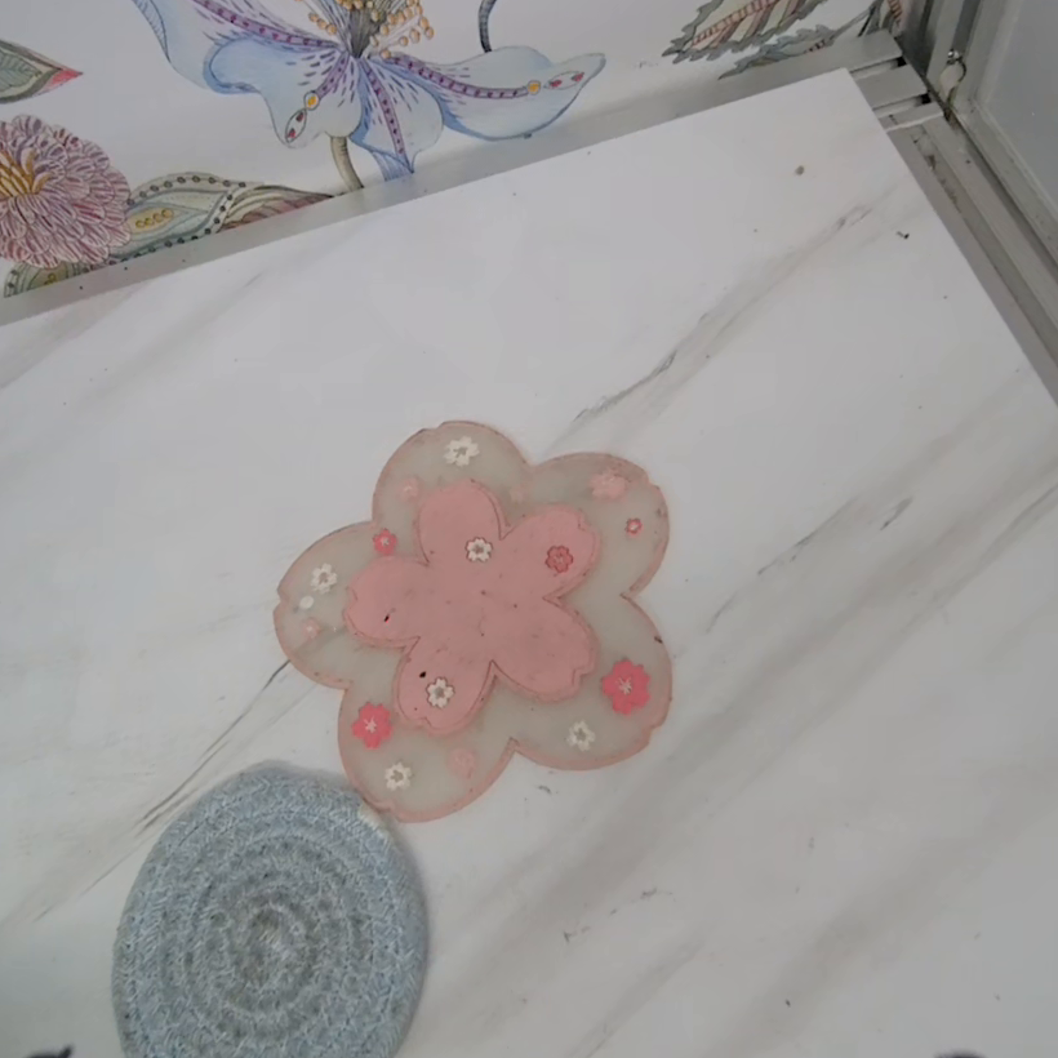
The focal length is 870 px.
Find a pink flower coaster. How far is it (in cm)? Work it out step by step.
Location: (463, 610)
Edge pixels: (297, 665), (664, 551)
Size in the image = √((664 - 297)² + (665 - 551)²) = 384 px
True size ≈ 14.3 cm
Distance from the camera = focal length × true size / size in the image = 870 × 14.3 / 384 = 32.4 cm
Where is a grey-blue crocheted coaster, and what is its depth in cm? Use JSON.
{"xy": [274, 911], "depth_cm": 28.7}
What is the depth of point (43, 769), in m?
0.33
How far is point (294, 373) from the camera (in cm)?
39.4
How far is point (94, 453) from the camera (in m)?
0.39
